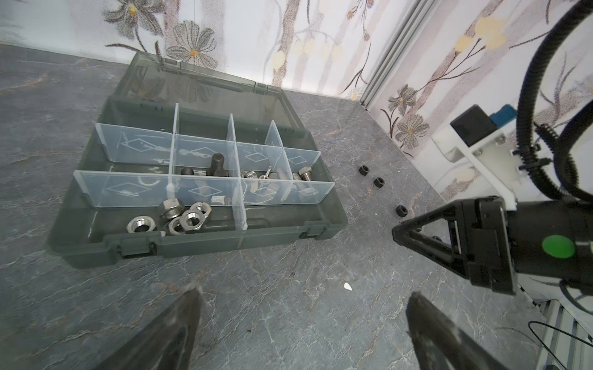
> Where should a robot be, left or right of the dark grey-green plastic organizer case located at (182, 112), to push it away from the side edge of the picture it's nearest?
left
> If the black screw located at (217, 163) slides right in the image, does the sideways gap between it and the black nut located at (400, 210) get smaller?
yes
> Which is horizontally closer to the left edge of the image, the black nut located at (400, 210) or the black screw located at (217, 163)?
the black screw
